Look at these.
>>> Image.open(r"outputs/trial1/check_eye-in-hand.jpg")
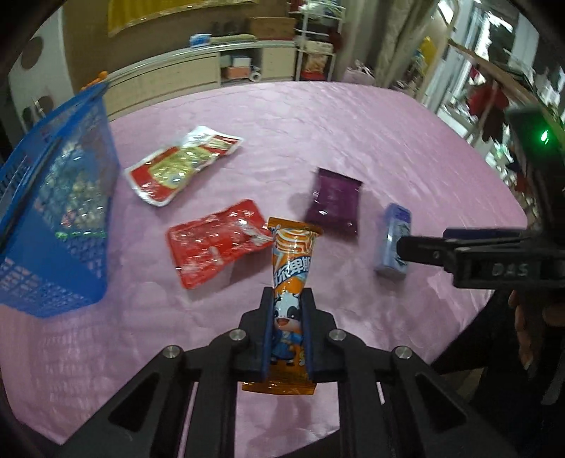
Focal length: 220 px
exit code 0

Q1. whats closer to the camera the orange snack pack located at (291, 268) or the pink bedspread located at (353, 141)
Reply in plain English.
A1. The orange snack pack, I think.

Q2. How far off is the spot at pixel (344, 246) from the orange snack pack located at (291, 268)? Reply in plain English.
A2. My estimate is 3.3 inches.

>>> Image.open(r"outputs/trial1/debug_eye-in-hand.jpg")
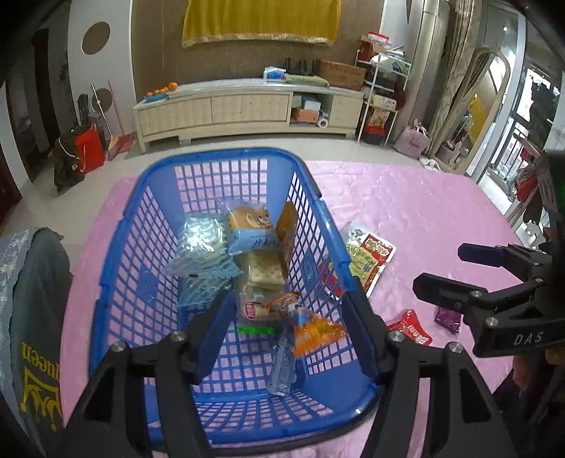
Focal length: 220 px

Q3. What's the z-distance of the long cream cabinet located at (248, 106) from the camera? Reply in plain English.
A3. Roughly 45.3 inches.

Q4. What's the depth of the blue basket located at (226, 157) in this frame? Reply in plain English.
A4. Looks like 8.0 inches.

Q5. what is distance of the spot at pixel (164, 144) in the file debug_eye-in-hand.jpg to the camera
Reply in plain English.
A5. It's roughly 48.2 inches from the lens.

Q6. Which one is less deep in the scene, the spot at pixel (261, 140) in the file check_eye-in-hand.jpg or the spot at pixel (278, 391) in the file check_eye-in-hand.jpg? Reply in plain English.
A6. The nearer one is the spot at pixel (278, 391) in the file check_eye-in-hand.jpg.

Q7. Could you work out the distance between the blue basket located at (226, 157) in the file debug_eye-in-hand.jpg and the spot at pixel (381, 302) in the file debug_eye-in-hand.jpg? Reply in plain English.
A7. Straight line: 9.5 inches.

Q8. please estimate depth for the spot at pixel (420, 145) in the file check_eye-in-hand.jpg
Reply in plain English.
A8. Maybe 12.6 inches.

